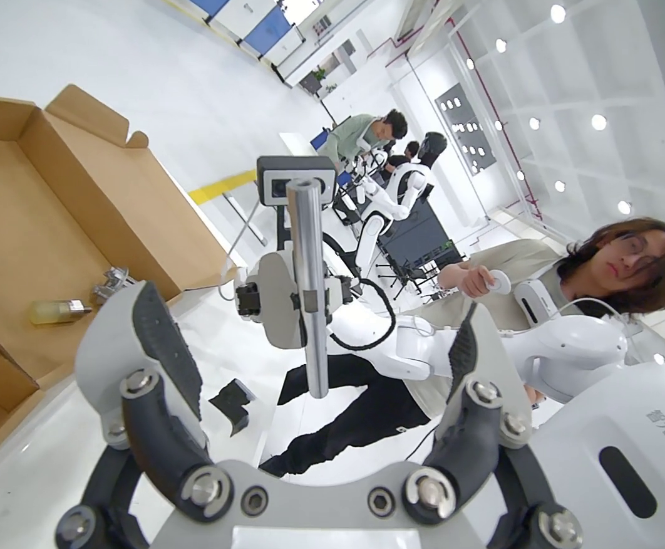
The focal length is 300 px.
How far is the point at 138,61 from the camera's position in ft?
7.027

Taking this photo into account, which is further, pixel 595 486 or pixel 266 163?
pixel 595 486

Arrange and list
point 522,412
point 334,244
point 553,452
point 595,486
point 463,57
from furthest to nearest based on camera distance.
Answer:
point 463,57, point 334,244, point 553,452, point 595,486, point 522,412

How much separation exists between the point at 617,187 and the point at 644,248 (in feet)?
17.872

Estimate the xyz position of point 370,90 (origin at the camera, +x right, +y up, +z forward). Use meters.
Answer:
(0.849, 4.127, 6.923)

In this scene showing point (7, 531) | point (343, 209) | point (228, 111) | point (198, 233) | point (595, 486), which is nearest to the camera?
point (7, 531)

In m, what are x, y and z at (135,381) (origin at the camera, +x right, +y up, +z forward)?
(-0.049, -0.026, 0.069)

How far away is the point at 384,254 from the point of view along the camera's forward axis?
4723mm

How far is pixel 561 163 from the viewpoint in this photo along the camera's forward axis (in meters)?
5.424

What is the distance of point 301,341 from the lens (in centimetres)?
16.9

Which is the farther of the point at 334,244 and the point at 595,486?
the point at 334,244

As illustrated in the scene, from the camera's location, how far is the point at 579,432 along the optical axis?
31.4cm

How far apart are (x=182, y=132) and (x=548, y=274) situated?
7.894ft

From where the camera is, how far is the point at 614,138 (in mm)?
4159

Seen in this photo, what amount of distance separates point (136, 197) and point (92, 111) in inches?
5.53

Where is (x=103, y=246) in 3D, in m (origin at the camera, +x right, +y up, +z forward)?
(-0.325, 0.041, 0.403)

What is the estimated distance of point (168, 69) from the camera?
8.262ft

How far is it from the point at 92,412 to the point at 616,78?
5742 millimetres

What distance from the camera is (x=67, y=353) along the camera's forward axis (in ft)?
0.981

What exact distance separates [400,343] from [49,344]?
0.497 meters

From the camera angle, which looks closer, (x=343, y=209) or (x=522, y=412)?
(x=522, y=412)

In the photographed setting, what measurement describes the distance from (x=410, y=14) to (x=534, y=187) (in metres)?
4.476

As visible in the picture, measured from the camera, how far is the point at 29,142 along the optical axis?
1.220 ft
